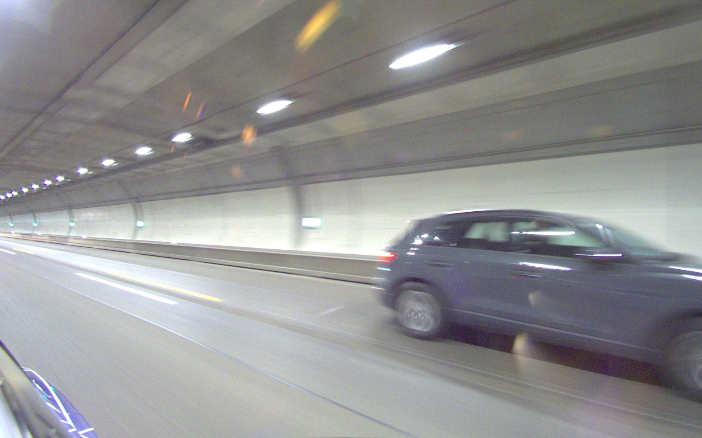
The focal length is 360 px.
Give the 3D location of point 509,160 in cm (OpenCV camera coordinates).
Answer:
(479, -163, 1064)

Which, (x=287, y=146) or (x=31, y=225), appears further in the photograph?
(x=31, y=225)

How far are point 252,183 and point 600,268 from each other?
55.8 feet

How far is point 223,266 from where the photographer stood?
12155 mm

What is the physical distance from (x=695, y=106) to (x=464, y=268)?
311 inches

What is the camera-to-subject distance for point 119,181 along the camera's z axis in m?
28.2

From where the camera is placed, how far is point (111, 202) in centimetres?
3263

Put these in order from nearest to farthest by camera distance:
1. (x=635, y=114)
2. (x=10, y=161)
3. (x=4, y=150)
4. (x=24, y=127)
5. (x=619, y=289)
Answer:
(x=619, y=289), (x=635, y=114), (x=24, y=127), (x=4, y=150), (x=10, y=161)

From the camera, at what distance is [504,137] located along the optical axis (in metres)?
10.5

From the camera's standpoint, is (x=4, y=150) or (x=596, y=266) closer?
(x=596, y=266)

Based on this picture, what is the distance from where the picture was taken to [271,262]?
10.6 meters

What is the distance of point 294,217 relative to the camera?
1727cm

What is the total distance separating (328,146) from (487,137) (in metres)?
6.15

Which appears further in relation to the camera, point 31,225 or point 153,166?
point 31,225

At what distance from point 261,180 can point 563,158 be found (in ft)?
42.9

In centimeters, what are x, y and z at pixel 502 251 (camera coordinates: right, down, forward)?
(182, 38, 422)

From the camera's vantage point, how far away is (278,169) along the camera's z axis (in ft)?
55.8

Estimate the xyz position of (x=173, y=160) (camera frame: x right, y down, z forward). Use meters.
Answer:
(-9.42, -3.04, 20.02)

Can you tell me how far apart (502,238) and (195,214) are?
2192 centimetres

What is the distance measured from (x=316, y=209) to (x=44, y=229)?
175ft

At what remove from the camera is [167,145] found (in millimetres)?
16809

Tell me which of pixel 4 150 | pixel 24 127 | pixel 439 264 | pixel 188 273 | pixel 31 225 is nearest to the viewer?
pixel 439 264

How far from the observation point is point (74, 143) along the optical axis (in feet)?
56.7
